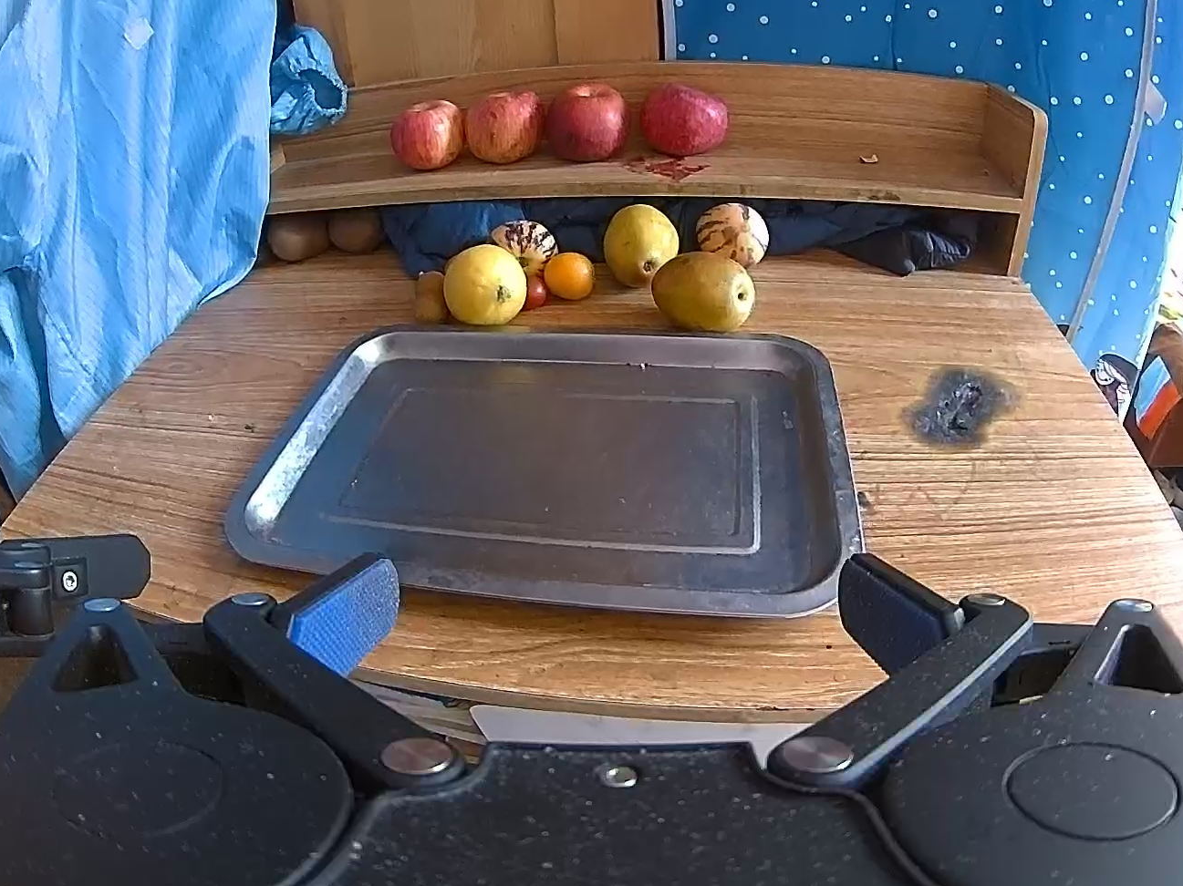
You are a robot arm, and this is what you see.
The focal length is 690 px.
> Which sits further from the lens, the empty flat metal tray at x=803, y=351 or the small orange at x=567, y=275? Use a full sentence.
In this photo, of the small orange at x=567, y=275 and the empty flat metal tray at x=803, y=351, the more distant one is the small orange.
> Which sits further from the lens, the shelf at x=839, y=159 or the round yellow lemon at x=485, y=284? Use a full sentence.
In this photo, of the round yellow lemon at x=485, y=284 and the shelf at x=839, y=159, the more distant one is the shelf.
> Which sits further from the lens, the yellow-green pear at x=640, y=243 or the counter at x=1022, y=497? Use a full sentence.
In this photo, of the counter at x=1022, y=497 and the yellow-green pear at x=640, y=243, the more distant one is the yellow-green pear.
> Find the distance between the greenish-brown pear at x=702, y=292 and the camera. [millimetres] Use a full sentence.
Seen from the camera, the greenish-brown pear at x=702, y=292 lies at a depth of 402mm.
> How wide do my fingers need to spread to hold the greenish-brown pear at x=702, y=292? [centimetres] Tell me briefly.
The true width of the greenish-brown pear at x=702, y=292 is 6.5cm.
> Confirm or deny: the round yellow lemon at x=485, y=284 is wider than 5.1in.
no
